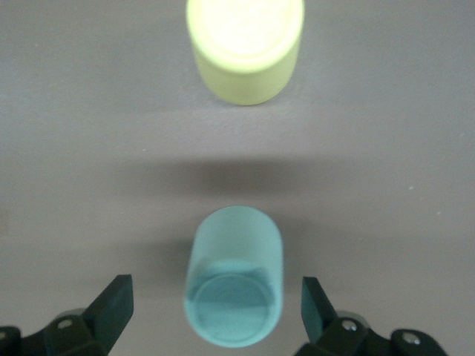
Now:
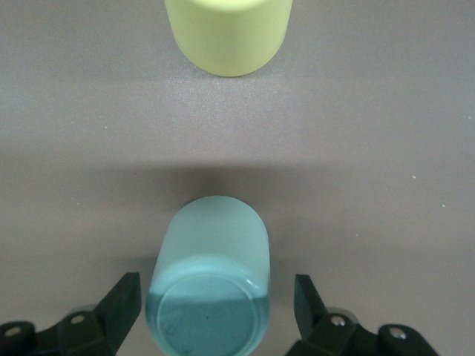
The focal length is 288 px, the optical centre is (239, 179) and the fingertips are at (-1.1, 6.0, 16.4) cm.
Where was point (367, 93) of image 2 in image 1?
[368, 115]
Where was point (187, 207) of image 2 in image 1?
[213, 215]
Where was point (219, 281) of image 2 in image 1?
[239, 280]
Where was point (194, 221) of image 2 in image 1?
[219, 227]
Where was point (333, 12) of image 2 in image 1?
[337, 48]
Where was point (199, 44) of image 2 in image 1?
[221, 87]
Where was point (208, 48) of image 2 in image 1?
[229, 90]
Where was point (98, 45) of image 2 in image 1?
[137, 82]
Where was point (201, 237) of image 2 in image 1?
[225, 243]
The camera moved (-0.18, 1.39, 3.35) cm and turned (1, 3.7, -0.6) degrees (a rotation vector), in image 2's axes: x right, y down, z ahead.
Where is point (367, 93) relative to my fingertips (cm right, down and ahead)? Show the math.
In image 1: (368, 115)
Lens distortion: small
Corrected for the turn = (368, 115) rotated by (-1, -3.7, 0.6) degrees = (346, 123)
Shift in y = 123 - 93 = 30 px
Pixels from centre = 123 - 179 = -56 px
Depth = (focal length * move down - pixels from centre * move ahead) / shift = (288 * 1.39 - (-56) * 3.35) / 30 = (400.32 - (-187.6)) / 30 = 587.92 / 30 = 19.6 cm
Right of the camera = (x - centre x) * depth / focal length = (367 - 239) * 19.6 / 288 = 8.7 cm
Down from the camera = (y - centre y) * depth / focal length = (93 - 179) * 19.6 / 288 = -5.9 cm
From the fingertips = (right, down, depth) - fingertips = (8.7, -5.9, 19.6) - (-1.1, 6.0, 16.4) = (9.8, -11.9, 3.2) cm
Between the fingers? no
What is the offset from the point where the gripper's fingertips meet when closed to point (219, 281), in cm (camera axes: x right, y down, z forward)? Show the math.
In image 1: (239, 280)
Lens distortion: small
Corrected for the turn = (239, 280) rotated by (-1, -3.7, 0.6) degrees = (219, 286)
Shift in y = 286 - 281 = 5 px, too small to triangulate
Estimated depth ≈ 12.4 cm
Right of the camera = (x - centre x) * depth / focal length = (219 - 239) * 12.4 / 288 = -0.9 cm
Down from the camera = (y - centre y) * depth / focal length = (281 - 179) * 12.4 / 288 = 4.4 cm
From the fingertips = (right, down, depth) - fingertips = (-0.9, 4.4, 12.4) - (-1.1, 6.0, 16.4) = (0.2, -1.6, -4.0) cm
Between the fingers? no
